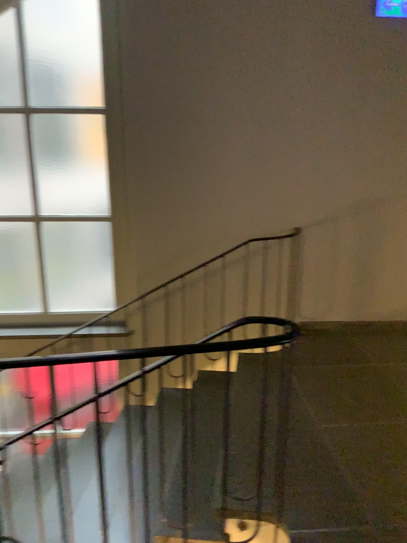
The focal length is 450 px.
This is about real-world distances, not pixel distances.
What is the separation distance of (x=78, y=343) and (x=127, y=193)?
1.40 m

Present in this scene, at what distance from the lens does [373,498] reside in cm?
203

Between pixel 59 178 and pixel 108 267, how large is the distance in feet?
2.83

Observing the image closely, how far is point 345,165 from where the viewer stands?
365cm

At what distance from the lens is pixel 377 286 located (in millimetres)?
3930

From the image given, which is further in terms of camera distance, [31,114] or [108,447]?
[31,114]

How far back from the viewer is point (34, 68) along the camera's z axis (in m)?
3.56

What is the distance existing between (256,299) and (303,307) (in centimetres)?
43

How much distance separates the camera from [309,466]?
7.32 feet

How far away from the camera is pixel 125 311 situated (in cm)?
390

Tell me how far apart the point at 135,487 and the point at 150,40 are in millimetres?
3023

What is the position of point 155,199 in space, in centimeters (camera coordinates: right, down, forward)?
(-39, -54, 364)

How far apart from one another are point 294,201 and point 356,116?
2.65 ft

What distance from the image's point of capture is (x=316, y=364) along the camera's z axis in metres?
3.31

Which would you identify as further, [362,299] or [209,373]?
[362,299]

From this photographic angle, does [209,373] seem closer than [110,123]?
Yes

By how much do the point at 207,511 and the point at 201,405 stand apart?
1055mm

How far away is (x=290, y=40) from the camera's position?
134 inches

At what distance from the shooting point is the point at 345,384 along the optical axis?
9.91ft

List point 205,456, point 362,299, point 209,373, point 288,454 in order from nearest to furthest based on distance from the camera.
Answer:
1. point 288,454
2. point 205,456
3. point 209,373
4. point 362,299

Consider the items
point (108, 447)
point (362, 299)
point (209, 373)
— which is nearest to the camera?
point (108, 447)

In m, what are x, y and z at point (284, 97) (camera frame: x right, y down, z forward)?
(0.63, -1.31, 3.50)

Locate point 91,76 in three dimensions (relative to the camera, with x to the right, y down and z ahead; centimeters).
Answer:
(-89, -152, 361)
